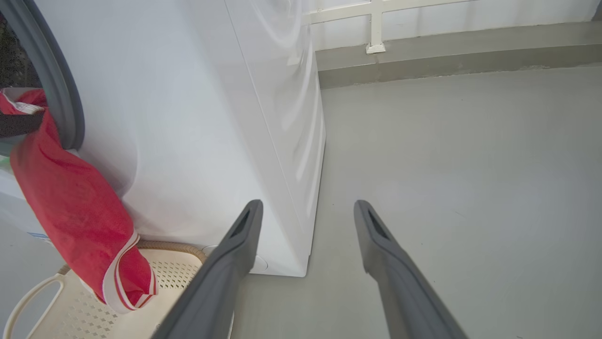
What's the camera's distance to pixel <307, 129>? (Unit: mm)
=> 403 mm
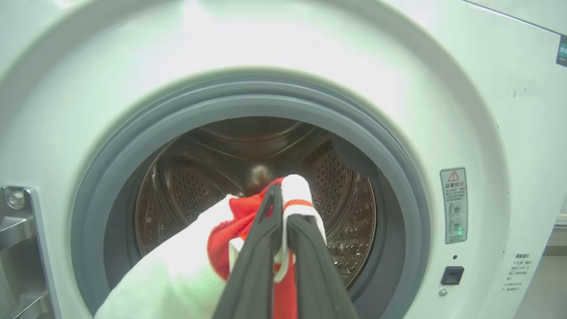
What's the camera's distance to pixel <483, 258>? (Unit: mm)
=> 178 mm
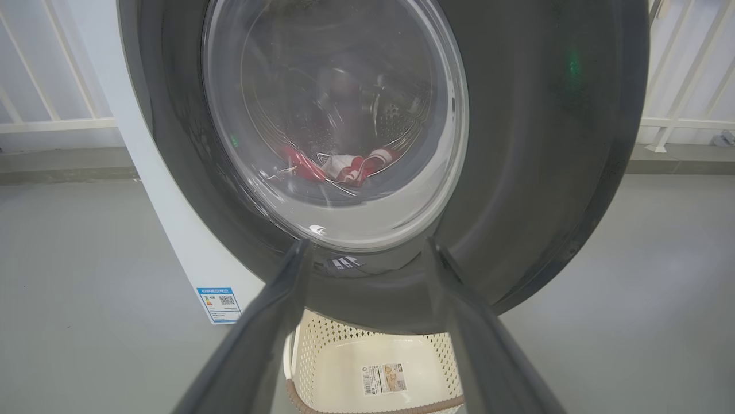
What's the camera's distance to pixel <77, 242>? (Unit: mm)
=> 800 mm
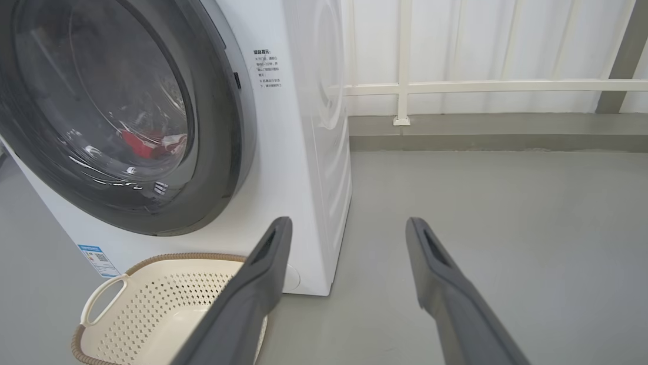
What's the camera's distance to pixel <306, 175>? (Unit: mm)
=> 433 mm
